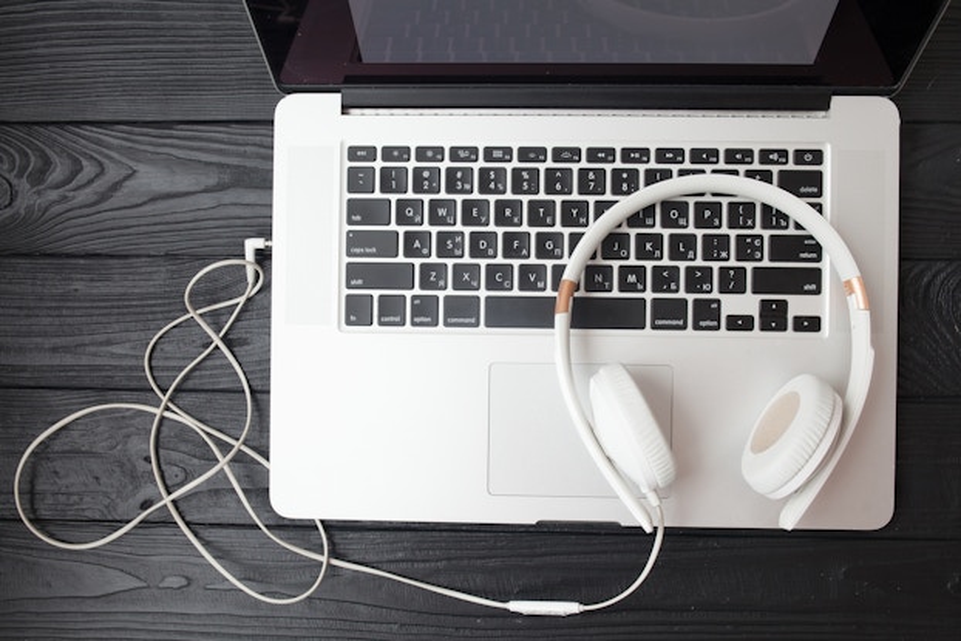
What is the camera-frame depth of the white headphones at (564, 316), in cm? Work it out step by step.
Edges: (649, 185), (649, 532)
Real size across the line of sight ≈ 23.1 cm
Size in the image = 532 - 185 = 347 px
Focal length ≈ 790 px
Depth = focal length × real size / size in the image = 790 × 23.1 / 347 = 52.6 cm
